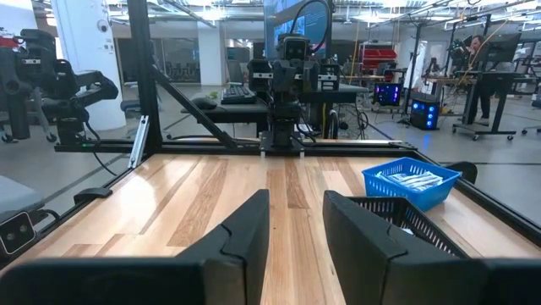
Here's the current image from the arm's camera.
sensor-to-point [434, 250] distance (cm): 6.1
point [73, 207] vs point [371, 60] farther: point [371, 60]
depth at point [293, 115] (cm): 73.0
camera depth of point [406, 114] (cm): 420.1
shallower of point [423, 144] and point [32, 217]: point [32, 217]
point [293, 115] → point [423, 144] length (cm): 324.3
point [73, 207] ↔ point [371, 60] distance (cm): 395.3
